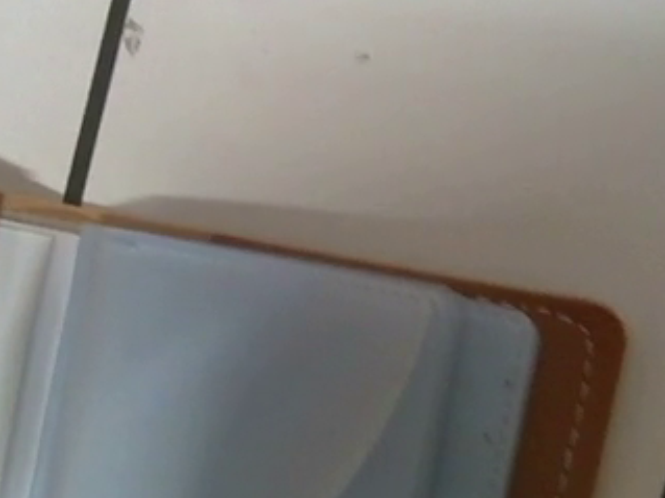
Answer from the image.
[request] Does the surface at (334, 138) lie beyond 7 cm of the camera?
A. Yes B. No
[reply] A.
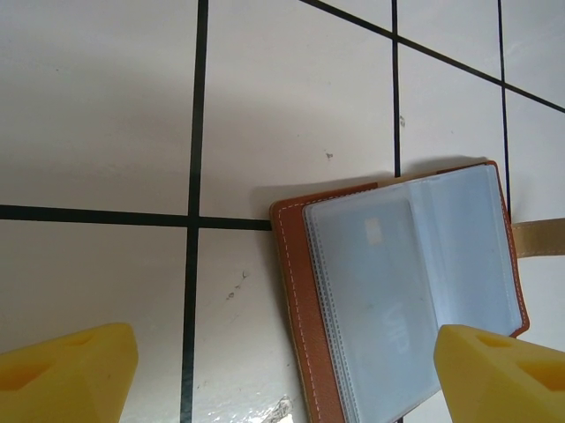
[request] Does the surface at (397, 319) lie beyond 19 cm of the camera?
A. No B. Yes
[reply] A.
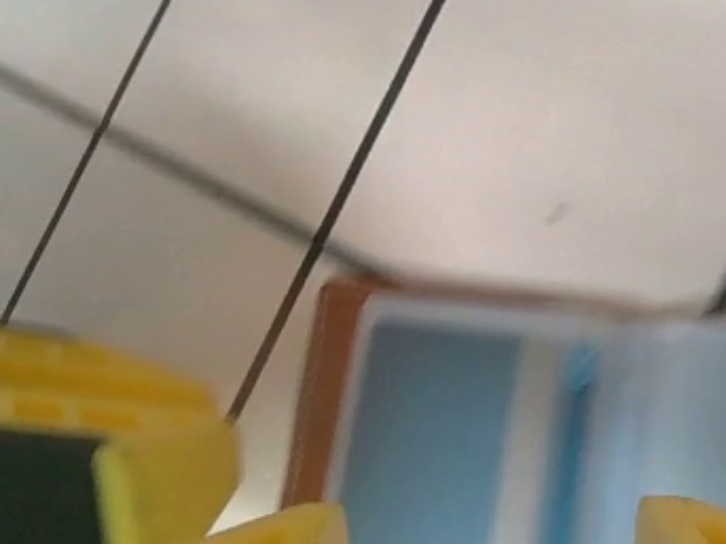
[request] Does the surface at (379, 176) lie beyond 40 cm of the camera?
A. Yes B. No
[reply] B.
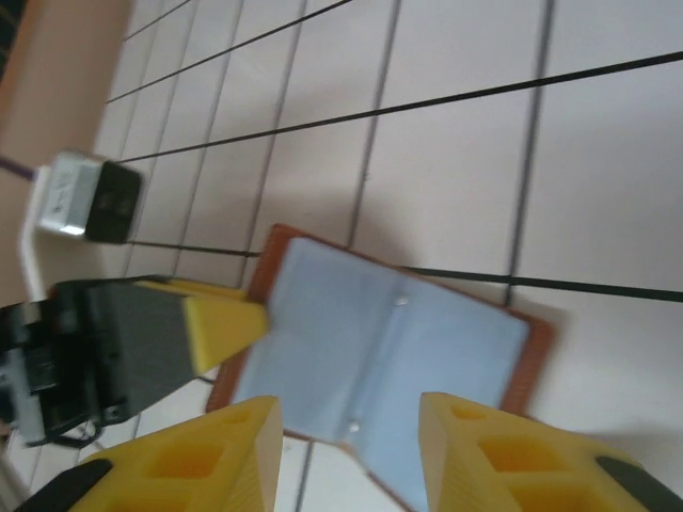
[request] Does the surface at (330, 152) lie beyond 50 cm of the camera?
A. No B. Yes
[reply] A.
